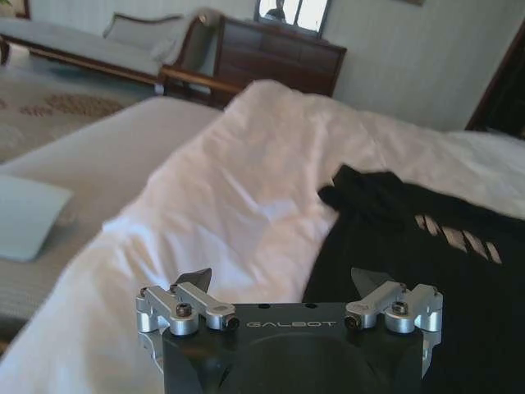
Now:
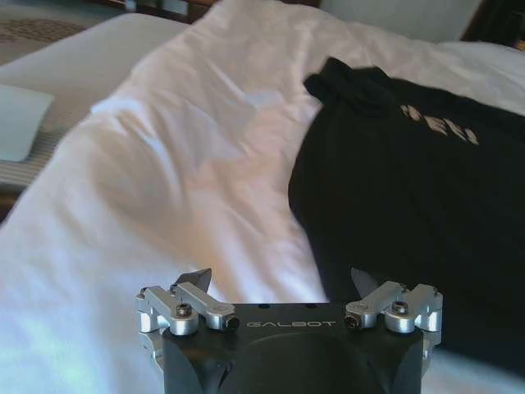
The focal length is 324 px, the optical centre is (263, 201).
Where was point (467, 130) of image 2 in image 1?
[488, 245]
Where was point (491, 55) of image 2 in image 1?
[502, 148]
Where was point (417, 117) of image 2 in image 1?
[434, 231]
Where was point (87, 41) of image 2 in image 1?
[114, 126]
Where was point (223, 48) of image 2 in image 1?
[240, 152]
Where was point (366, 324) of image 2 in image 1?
moved
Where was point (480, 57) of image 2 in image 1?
[491, 149]
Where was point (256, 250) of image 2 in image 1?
out of view
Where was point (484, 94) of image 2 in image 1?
[500, 194]
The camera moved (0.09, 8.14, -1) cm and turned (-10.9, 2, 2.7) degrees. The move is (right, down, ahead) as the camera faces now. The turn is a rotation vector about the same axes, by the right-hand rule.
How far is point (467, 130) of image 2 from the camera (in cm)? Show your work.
Same point in image 1: (488, 245)
Lens distortion: small
Without the rotation = (488, 245) rotated by (10.9, -2, -2.7) degrees = (471, 173)
Disparity in y = 173 − 130 = 43 px
Pixels from centre = 173 − 201 = -28 px
Depth = (focal length × move down − pixels from centre × move ahead) ÷ disparity = (324 × 8.14 − (-28) × (-1)) ÷ 43 = (2637.36 − 28) ÷ 43 = 2609.36 ÷ 43 = 60.7 cm
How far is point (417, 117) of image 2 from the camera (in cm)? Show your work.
Same point in image 1: (434, 231)
Lens distortion: small
Without the rotation = (434, 231) rotated by (10.9, -2, -2.7) degrees = (420, 161)
Disparity in y = 161 − 117 = 44 px
Pixels from centre = 161 − 201 = -40 px
Depth = (focal length × move down − pixels from centre × move ahead) ÷ disparity = (324 × 8.14 − (-40) × (-1)) ÷ 44 = (2637.36 − 40) ÷ 44 = 2597.36 ÷ 44 = 59.0 cm
